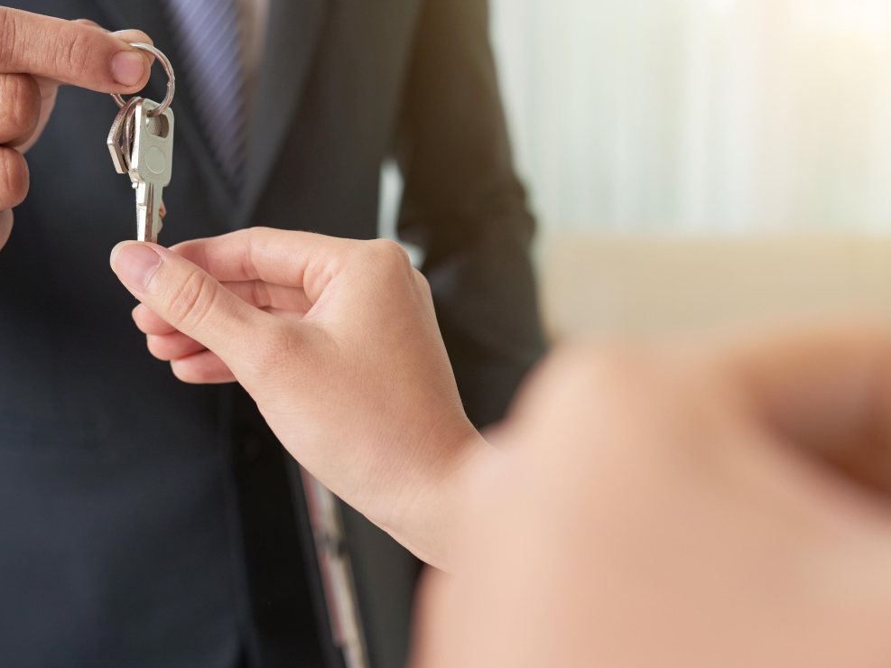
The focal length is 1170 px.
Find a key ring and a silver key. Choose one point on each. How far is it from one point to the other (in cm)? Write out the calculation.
Key ring: pixel (135, 103), depth ≈ 38.9 cm
Silver key: pixel (145, 150), depth ≈ 39.6 cm
Difference across the image ≈ 1.5 cm
Depth difference = 39.6 - 38.9 = 0.7 cm
Total distance = √(difference across the image² + depth difference²) = √(1.5² + 0.7²) = 1.7 cm
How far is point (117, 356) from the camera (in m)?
0.53
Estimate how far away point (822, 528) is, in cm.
15.8
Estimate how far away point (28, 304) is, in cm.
54.4
